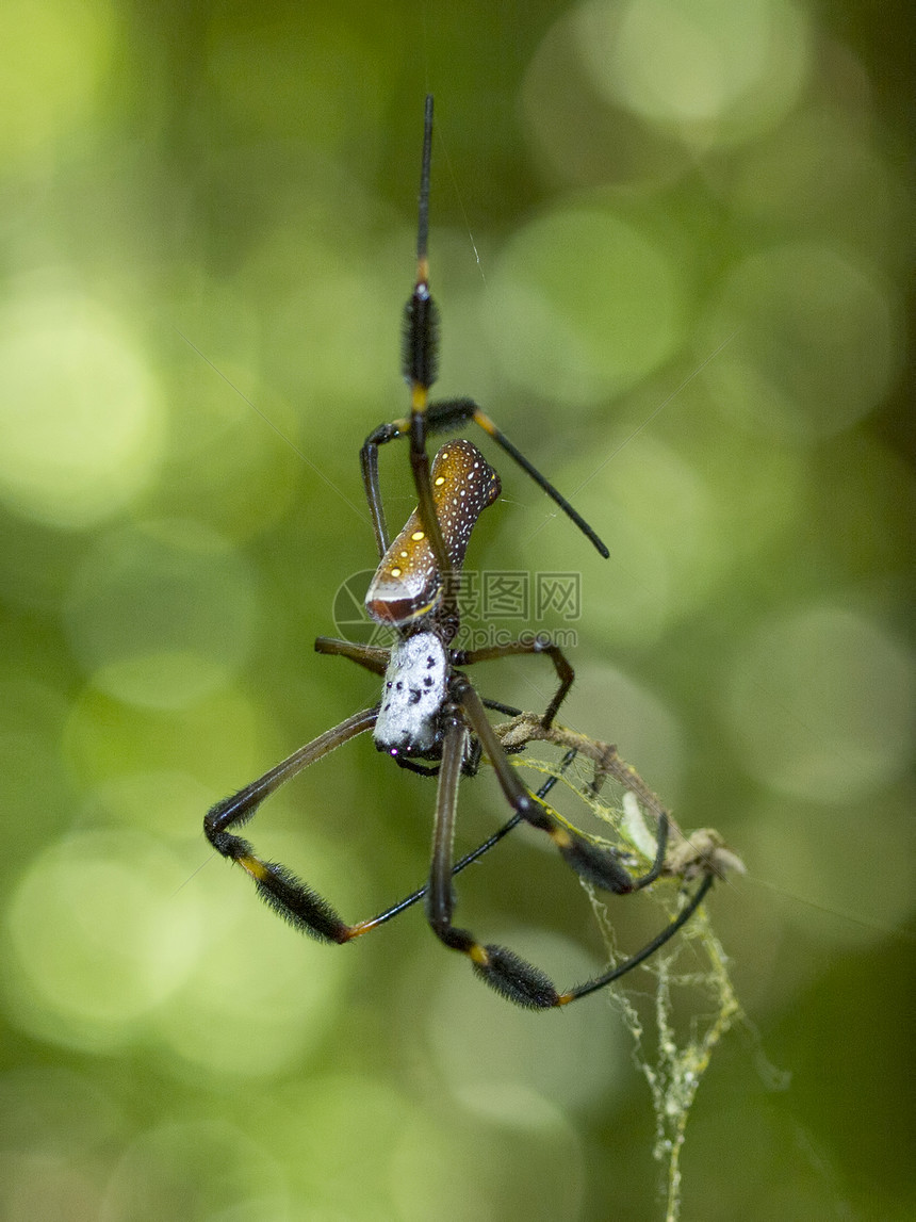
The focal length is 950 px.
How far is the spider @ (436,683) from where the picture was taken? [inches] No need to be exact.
4 in

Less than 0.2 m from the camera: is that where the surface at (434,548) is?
yes

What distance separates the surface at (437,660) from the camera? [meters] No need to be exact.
0.09 m

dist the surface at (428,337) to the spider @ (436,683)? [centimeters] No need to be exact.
3 cm

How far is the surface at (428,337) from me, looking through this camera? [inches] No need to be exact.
3 in

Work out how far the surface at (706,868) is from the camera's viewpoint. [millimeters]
81 mm

